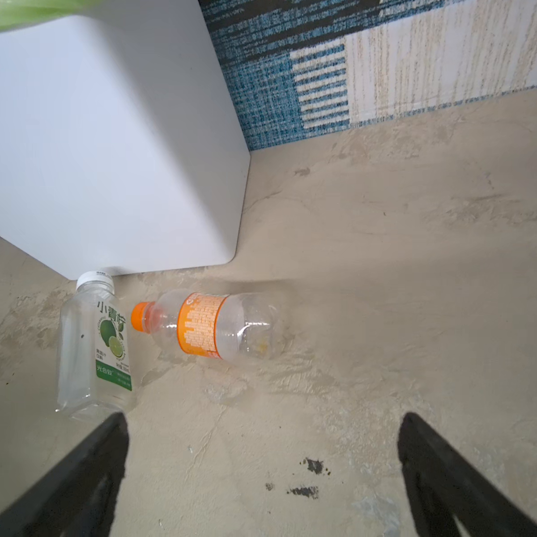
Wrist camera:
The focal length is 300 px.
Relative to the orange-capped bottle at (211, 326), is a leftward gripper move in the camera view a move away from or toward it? toward
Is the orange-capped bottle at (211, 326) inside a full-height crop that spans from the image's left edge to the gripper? yes
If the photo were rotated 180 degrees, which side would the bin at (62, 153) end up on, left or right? right
